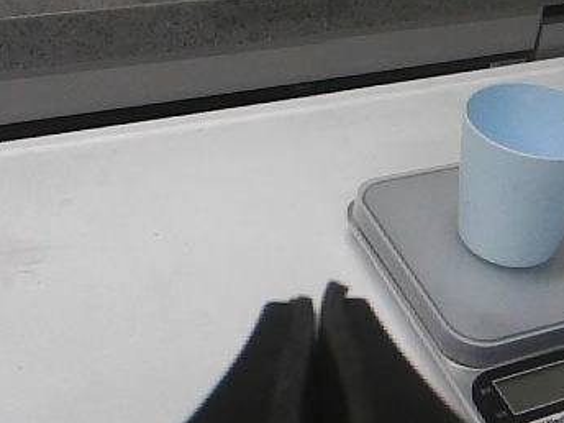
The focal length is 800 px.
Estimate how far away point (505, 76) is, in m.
0.71
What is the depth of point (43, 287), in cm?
46.6
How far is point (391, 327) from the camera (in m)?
0.45
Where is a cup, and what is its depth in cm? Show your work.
Location: (533, 138)
Endpoints: (515, 266), (543, 86)
Apparent size = √((543 - 515)² + (266 - 86)²) = 182 px
True size ≈ 10.2 cm
Depth = focal length × true size / apparent size = 800 × 10.2 / 182 = 44.8 cm
